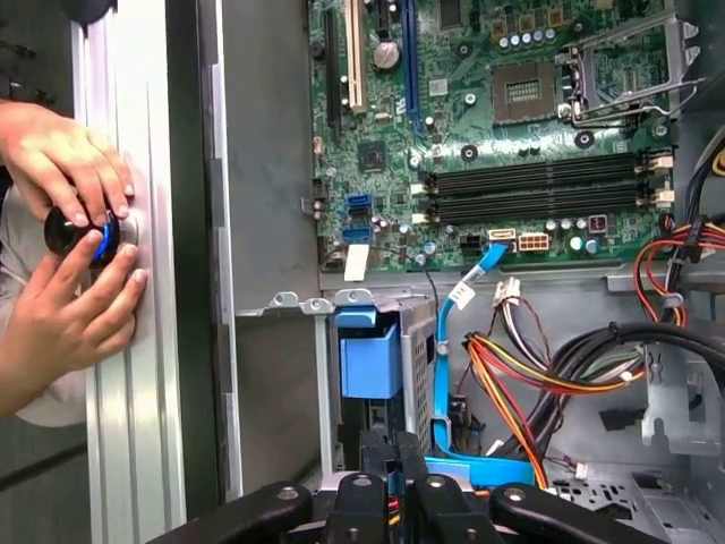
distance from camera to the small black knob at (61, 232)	40 centimeters
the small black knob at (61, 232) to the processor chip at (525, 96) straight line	41 centimeters
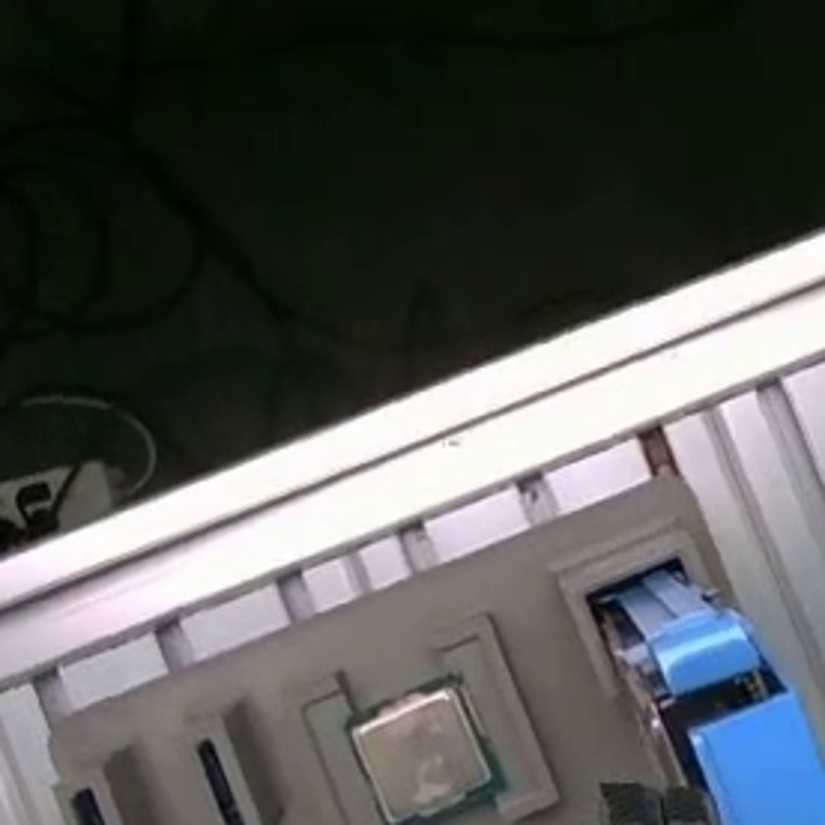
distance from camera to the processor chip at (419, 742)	34 centimeters
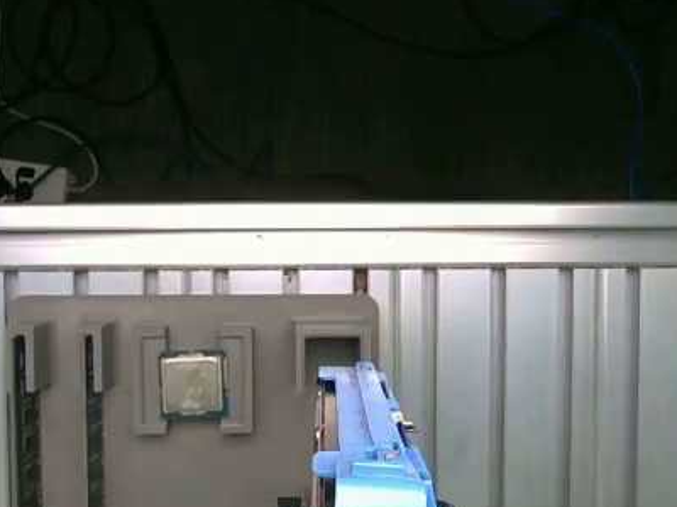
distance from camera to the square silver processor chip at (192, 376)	36 centimeters
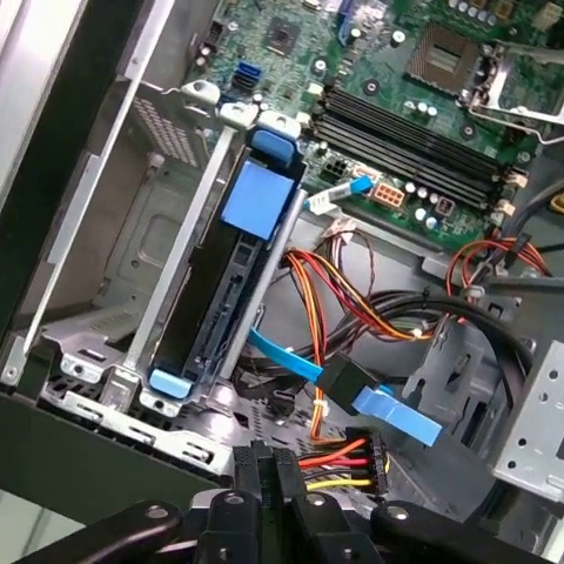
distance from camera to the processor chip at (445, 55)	32 centimeters
